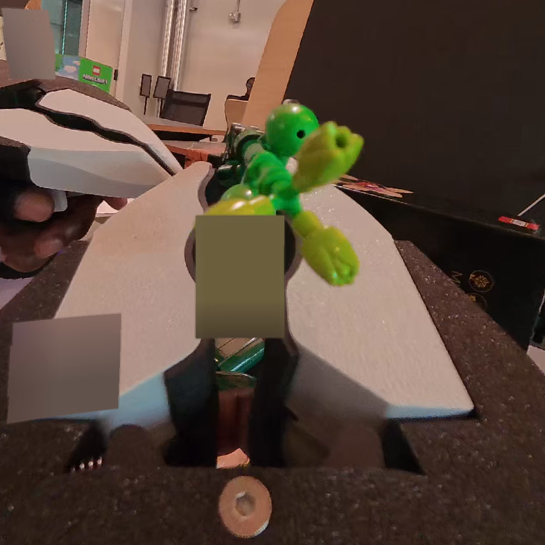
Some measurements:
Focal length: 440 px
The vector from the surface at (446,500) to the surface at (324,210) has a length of 6.2 centimetres.
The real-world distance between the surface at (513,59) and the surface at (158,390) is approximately 39.2 centimetres.
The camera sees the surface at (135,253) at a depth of 8.9 centimetres.
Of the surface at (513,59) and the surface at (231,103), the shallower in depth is the surface at (513,59).
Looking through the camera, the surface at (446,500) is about 5.6 centimetres away.
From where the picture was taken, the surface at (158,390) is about 7.0 centimetres away.
